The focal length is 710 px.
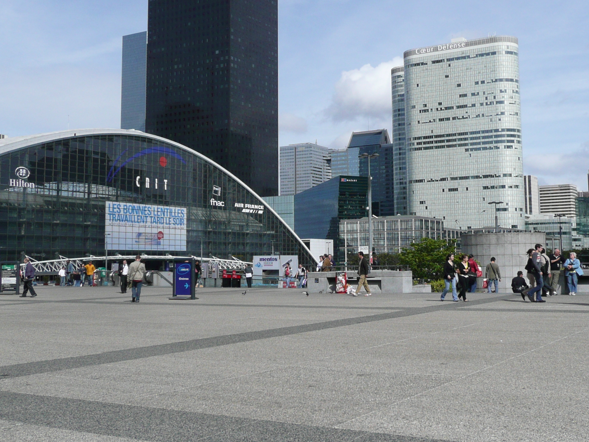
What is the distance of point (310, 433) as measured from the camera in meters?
5.53

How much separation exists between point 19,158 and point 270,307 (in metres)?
55.9

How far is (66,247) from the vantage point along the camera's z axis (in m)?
75.3

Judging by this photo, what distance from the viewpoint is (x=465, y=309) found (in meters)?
19.0

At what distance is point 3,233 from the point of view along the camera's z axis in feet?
228

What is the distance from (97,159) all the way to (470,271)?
2351 inches

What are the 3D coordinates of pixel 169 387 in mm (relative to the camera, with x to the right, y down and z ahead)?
(-1306, 1737, 7627)

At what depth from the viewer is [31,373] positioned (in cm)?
875

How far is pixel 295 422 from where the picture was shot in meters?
5.89

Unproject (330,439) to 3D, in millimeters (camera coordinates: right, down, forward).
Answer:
(271, 1619, 5363)

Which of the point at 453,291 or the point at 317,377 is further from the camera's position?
the point at 453,291

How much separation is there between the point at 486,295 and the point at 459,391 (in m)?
20.2

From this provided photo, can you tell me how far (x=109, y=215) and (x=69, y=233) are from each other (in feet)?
16.1

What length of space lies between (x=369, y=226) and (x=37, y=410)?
4204 cm

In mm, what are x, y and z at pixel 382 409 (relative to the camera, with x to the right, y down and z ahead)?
(782, 1660, 6321)

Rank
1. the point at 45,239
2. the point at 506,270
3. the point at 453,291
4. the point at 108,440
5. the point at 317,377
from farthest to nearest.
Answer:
the point at 45,239, the point at 506,270, the point at 453,291, the point at 317,377, the point at 108,440

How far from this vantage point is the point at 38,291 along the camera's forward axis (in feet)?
126

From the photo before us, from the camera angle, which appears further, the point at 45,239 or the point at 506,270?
the point at 45,239

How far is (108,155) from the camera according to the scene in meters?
77.6

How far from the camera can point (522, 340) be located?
1119 centimetres

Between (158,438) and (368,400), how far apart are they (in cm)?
212

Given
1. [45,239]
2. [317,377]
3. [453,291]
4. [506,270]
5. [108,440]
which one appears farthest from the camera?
[45,239]

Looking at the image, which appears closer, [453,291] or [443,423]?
[443,423]
